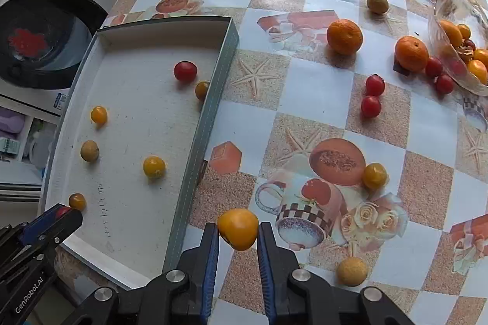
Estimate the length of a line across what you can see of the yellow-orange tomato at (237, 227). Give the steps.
Actual span ≈ 2.2 cm
Edges: (237, 208), (237, 250)
Span in the image = 250 - 208 = 42 px
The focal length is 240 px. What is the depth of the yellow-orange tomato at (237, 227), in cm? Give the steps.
Distance from the camera = focal length × actual span / span in the image = 240 × 2.2 / 42 = 12.6 cm
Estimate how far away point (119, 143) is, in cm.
25.7
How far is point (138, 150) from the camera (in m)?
0.249
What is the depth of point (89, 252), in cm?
24.3
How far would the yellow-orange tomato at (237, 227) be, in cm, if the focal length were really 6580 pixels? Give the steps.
Distance from the camera = focal length × actual span / span in the image = 6580 × 2.2 / 42 = 344.7 cm
